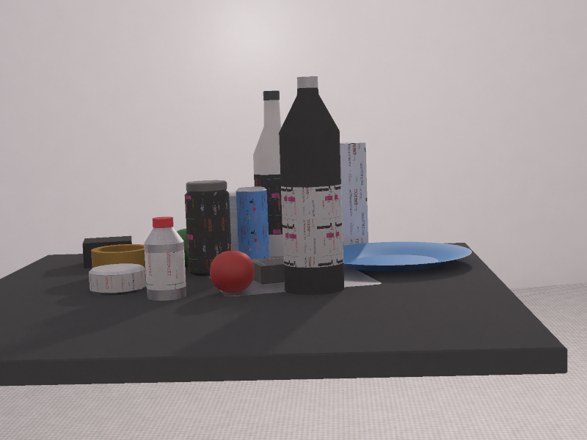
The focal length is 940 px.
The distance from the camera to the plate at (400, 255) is 165 centimetres.
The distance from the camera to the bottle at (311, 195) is 133 centimetres.
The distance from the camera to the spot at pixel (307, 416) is 341 centimetres.
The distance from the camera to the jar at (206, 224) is 152 centimetres.
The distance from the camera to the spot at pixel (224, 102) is 514 centimetres.
